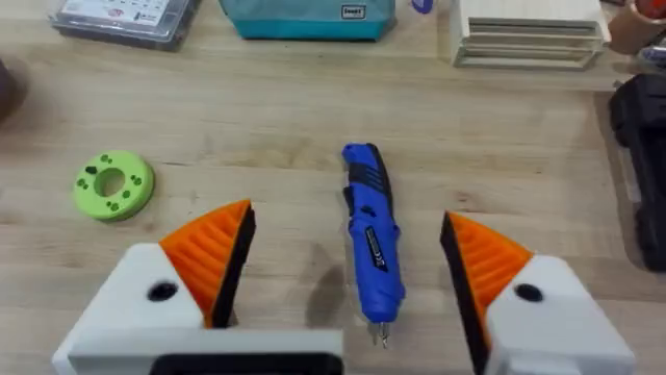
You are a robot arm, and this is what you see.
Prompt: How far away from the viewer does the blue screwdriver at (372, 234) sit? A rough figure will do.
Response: 41 cm

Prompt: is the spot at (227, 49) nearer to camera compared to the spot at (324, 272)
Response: no

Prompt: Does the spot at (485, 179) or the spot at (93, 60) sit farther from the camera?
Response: the spot at (93, 60)

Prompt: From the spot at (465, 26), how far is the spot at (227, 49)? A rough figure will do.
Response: 33 cm

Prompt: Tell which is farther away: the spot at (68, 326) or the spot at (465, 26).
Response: the spot at (465, 26)

